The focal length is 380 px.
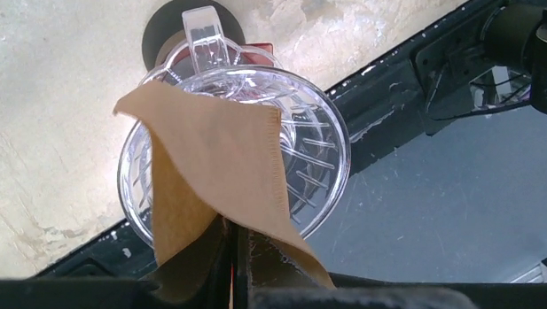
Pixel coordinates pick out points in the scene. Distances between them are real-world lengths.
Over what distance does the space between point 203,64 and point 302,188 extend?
8.0 cm

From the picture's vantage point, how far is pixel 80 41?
1.024 ft

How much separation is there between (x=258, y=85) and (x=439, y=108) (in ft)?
1.133

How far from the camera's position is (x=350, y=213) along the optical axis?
492mm

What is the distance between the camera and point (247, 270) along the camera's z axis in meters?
0.080

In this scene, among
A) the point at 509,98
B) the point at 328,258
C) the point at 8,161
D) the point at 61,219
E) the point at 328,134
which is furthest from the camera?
the point at 328,258

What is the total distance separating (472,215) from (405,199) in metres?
0.131

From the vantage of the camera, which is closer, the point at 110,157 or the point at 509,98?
the point at 110,157

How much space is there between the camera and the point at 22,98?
0.322 metres

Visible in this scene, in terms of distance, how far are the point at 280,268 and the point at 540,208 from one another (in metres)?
0.656

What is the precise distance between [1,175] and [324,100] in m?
0.340

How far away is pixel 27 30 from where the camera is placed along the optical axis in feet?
0.976

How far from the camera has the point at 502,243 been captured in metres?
0.615

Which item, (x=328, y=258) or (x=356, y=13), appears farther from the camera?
(x=328, y=258)

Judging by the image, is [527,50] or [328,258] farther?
[328,258]

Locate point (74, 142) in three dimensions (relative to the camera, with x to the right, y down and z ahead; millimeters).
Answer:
(-190, -12, 354)

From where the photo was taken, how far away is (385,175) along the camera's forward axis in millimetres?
475

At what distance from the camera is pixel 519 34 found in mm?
360

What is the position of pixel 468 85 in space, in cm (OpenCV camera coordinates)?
(21.9, -7.8, 43.3)

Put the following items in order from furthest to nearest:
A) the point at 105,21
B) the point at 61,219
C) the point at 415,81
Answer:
the point at 415,81 → the point at 61,219 → the point at 105,21

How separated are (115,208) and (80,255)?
2.89 inches

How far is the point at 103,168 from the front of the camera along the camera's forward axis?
375 millimetres

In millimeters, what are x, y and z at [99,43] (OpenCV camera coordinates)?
(-149, -95, 318)
